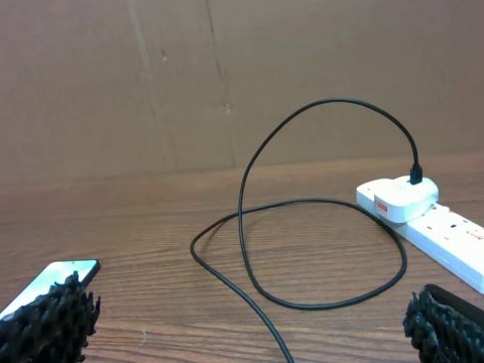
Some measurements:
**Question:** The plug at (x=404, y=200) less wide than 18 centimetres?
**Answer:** yes

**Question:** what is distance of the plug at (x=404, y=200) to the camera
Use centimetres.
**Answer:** 36.9 centimetres

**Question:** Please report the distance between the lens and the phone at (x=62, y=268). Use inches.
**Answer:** 16.5 inches

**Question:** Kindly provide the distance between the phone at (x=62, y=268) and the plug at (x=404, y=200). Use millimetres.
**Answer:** 433 millimetres

